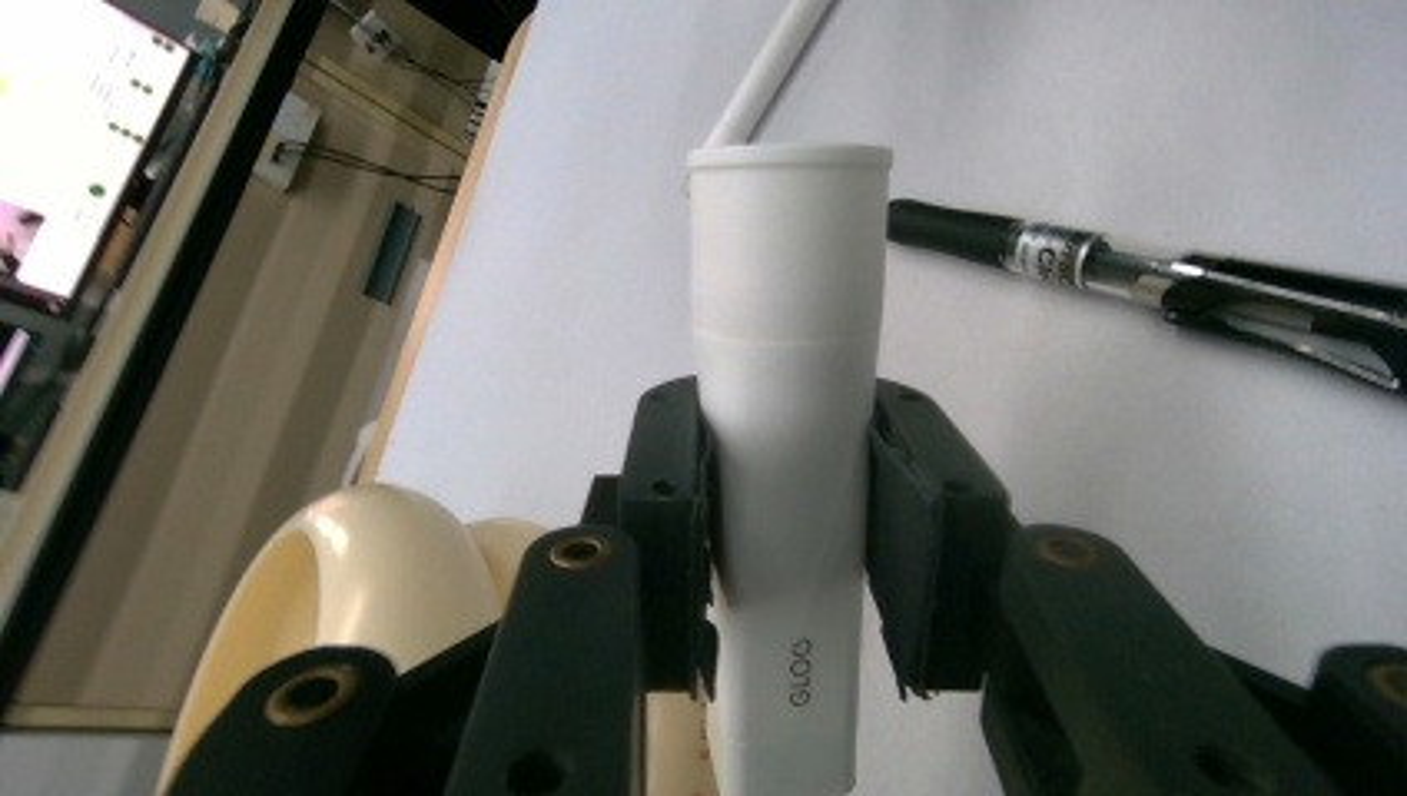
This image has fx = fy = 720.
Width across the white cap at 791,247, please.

About 2.0 cm.

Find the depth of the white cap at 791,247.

About 7.9 cm.

